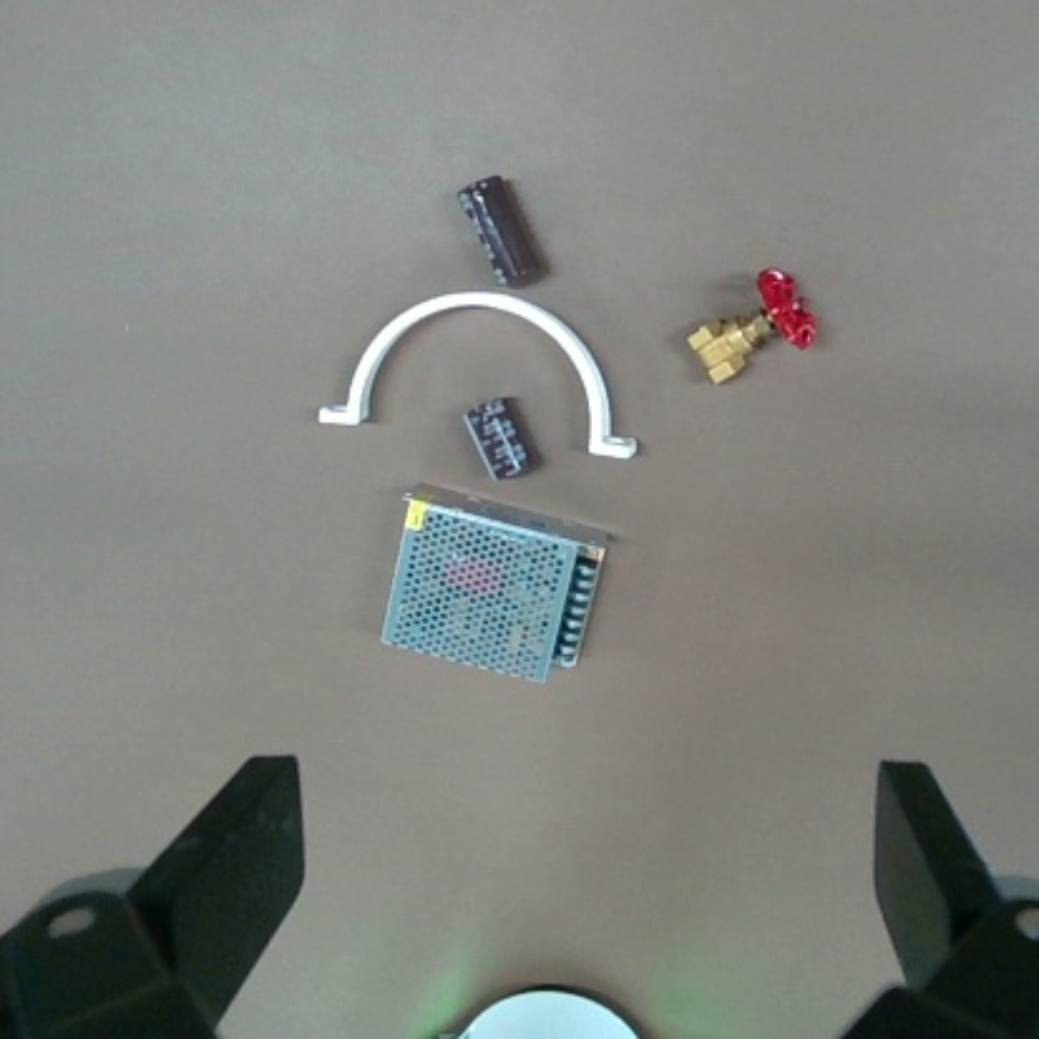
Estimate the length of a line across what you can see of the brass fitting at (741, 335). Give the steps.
Actual size ≈ 4.7 cm
Opposite edges: (702, 361), (767, 318)
Apparent size = √((767 - 702)² + (361 - 318)²) = 78 px
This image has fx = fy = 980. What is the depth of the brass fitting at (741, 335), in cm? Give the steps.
Depth = focal length · actual size / apparent size = 980 · 4.7 / 78 = 59.1 cm
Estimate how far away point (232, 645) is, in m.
0.670
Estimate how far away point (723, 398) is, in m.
0.622
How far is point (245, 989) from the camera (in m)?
0.723
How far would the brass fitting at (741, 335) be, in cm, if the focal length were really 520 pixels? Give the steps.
Depth = focal length · actual size / apparent size = 520 · 4.7 / 78 = 31.3 cm
